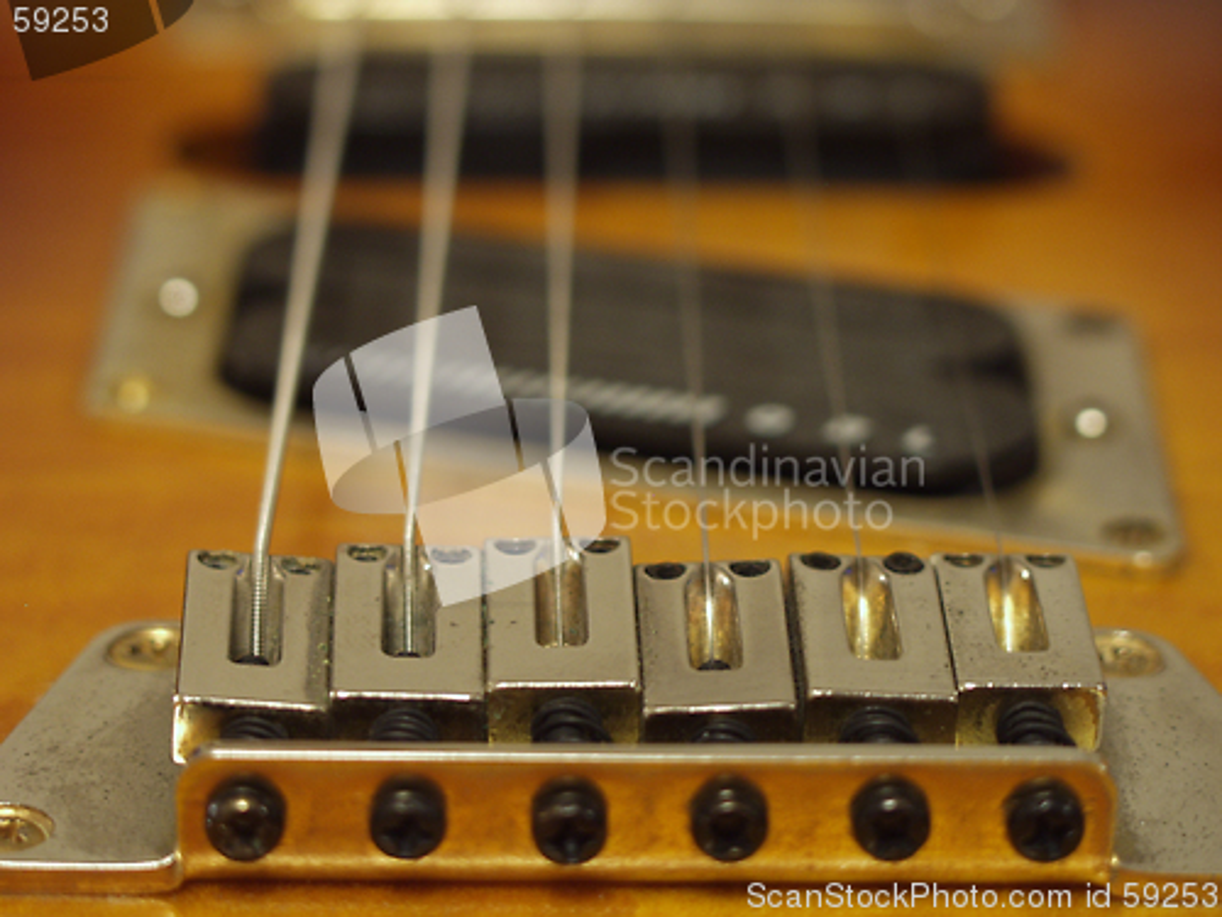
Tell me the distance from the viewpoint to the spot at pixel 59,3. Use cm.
around 16.5 cm
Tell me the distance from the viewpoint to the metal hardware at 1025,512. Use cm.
around 18.3 cm
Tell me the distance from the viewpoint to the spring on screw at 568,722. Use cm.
around 14.0 cm
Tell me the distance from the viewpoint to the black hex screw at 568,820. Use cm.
around 13.7 cm
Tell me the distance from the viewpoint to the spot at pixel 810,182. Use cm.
around 23.6 cm
